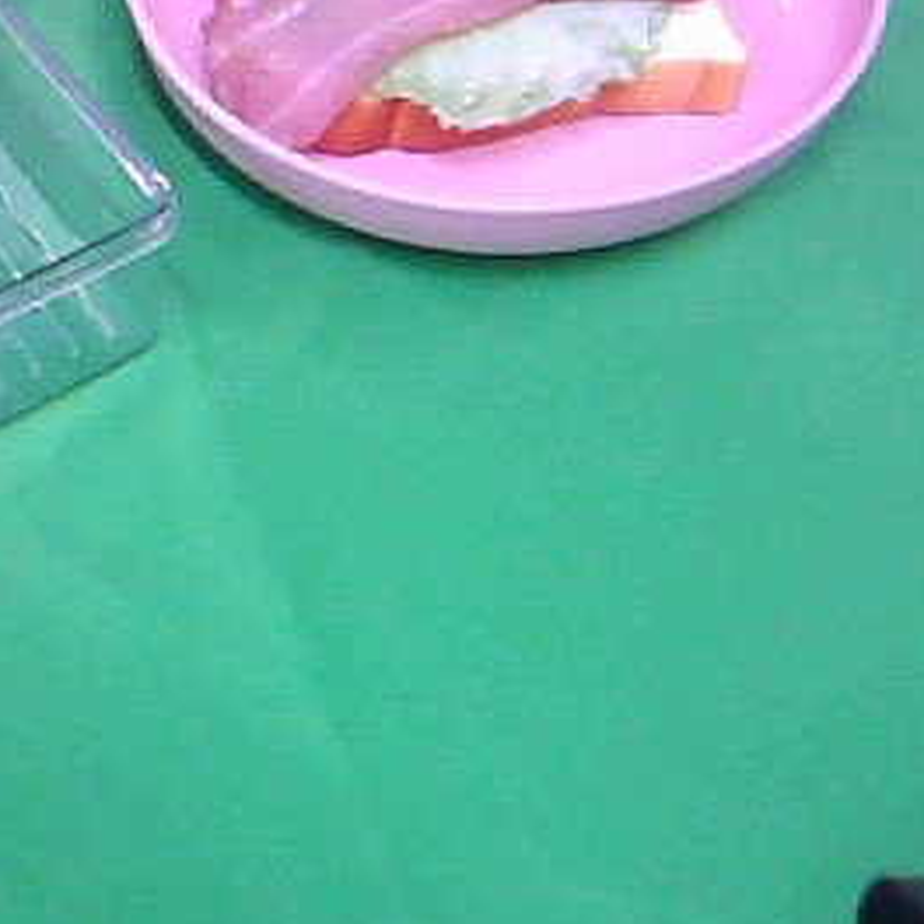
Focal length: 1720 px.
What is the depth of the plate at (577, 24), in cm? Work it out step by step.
Physical size ≈ 19.9 cm
Endpoints: (138, 24), (883, 24)
Size in pixels = 883 − 138 = 745 px
Distance from the camera = focal length × physical size / size in pixels = 1720 × 19.9 / 745 = 45.9 cm
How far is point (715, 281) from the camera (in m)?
0.453
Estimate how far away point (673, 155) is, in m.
0.469
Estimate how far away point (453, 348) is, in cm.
44.2
